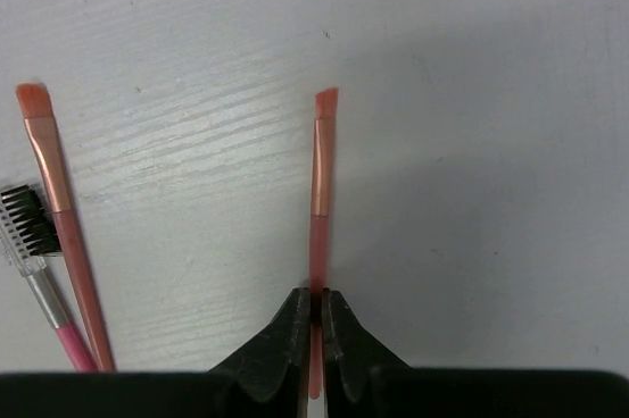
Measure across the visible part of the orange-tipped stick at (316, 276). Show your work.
True size ≈ 10.5 cm
Opposite edges: (311, 396), (326, 90)
Size in the image = √((326 − 311)² + (396 − 90)²) = 306 px
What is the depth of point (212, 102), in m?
0.14
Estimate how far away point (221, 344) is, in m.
0.15
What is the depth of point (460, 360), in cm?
15.5
